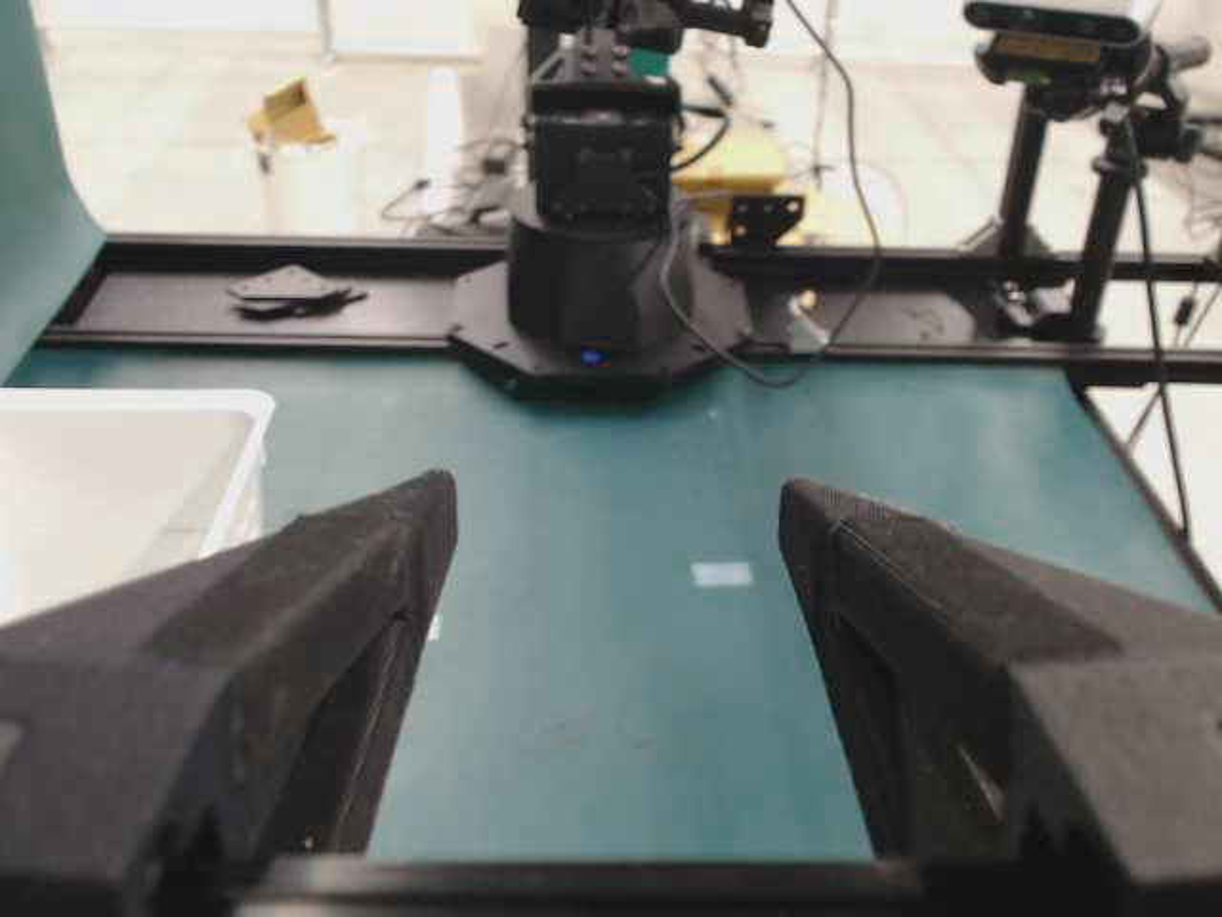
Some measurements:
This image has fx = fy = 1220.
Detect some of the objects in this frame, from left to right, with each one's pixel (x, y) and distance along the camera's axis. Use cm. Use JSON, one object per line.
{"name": "white container", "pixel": [100, 490], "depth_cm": 53.8}
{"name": "black metal plate", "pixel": [289, 283], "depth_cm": 91.0}
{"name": "black metal plate", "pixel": [755, 220], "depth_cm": 95.8}

